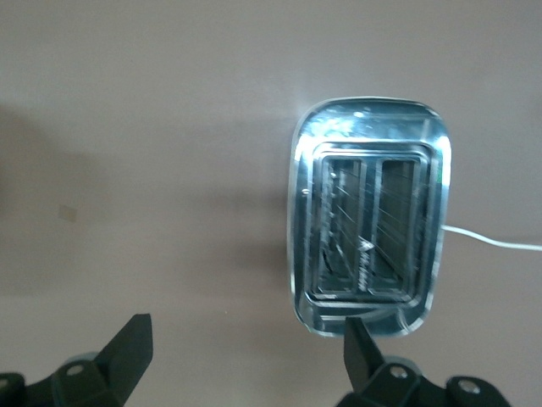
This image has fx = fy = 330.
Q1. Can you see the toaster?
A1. Yes.

